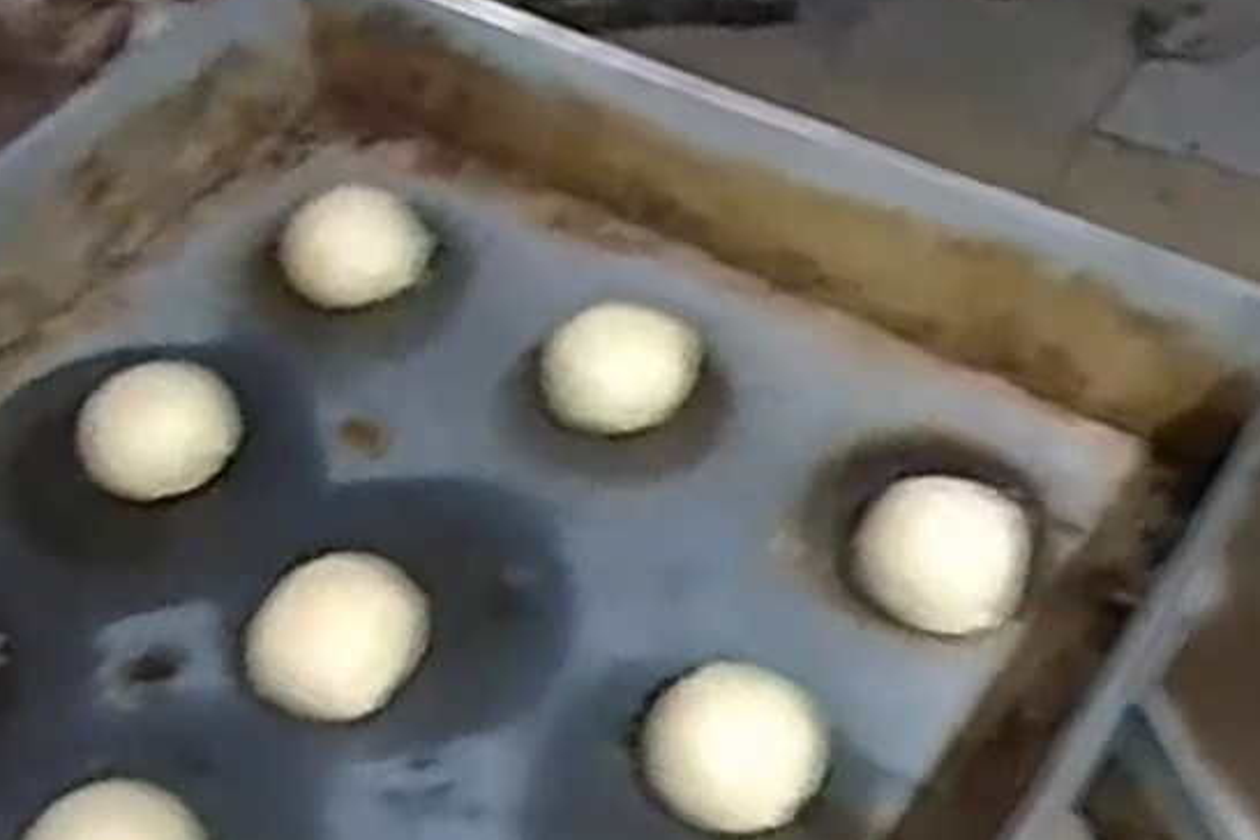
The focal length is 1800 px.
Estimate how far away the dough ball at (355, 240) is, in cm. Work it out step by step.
Edges: (273, 246), (437, 246)
Real size: about 6.1 cm
Apparent size = 437 - 273 = 164 px
Distance = focal length * real size / apparent size = 1800 * 6.1 / 164 = 67.0 cm
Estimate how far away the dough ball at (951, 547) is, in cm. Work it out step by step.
Edges: (846, 556), (1033, 556)
Real size: about 5.8 cm
Apparent size = 1033 - 846 = 187 px
Distance = focal length * real size / apparent size = 1800 * 5.8 / 187 = 55.8 cm
